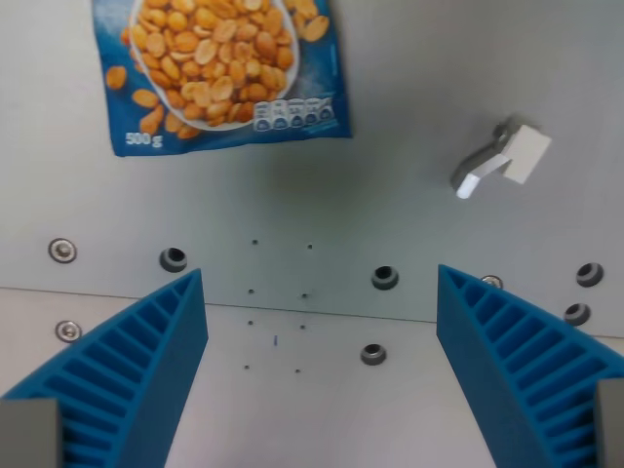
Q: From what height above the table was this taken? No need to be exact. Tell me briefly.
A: It's 349 mm up.
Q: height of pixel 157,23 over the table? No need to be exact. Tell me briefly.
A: It's 25 mm up.
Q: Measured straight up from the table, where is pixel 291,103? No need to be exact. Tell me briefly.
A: It's 25 mm up.
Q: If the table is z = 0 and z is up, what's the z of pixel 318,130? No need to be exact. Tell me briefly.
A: Its height is 22 mm.
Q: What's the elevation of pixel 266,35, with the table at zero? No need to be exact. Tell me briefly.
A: It's 26 mm up.
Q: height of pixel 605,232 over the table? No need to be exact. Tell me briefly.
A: Its height is 0 mm.
